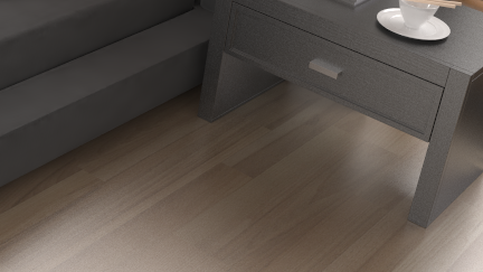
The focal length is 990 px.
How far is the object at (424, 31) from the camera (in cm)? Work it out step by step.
Opposite edges: (376, 17), (449, 34)
Actual span ~ 18.4 cm
Apparent span = sqrt((449 - 376)**2 + (34 - 17)**2) = 75 px
Distance = focal length * actual span / apparent span = 990 * 18.4 / 75 = 242.9 cm
